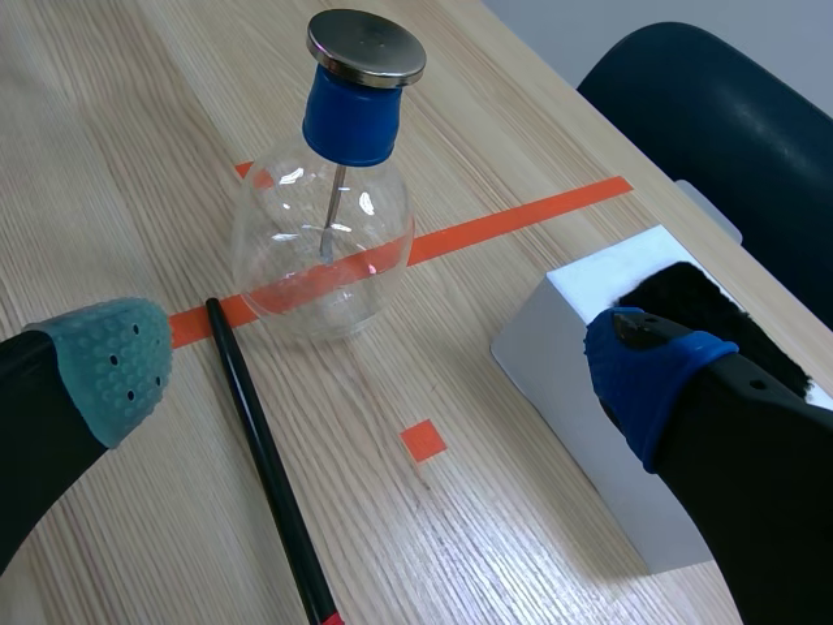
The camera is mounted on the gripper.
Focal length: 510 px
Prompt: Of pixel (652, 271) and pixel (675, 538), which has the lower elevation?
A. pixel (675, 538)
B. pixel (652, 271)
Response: A

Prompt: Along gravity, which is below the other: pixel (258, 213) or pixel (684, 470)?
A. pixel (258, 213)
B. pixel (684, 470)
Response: A

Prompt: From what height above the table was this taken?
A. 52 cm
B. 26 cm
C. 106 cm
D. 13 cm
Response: B

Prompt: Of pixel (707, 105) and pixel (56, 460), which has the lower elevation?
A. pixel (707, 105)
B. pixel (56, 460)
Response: A

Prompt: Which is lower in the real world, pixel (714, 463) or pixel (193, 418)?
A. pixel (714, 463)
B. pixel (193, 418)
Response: B

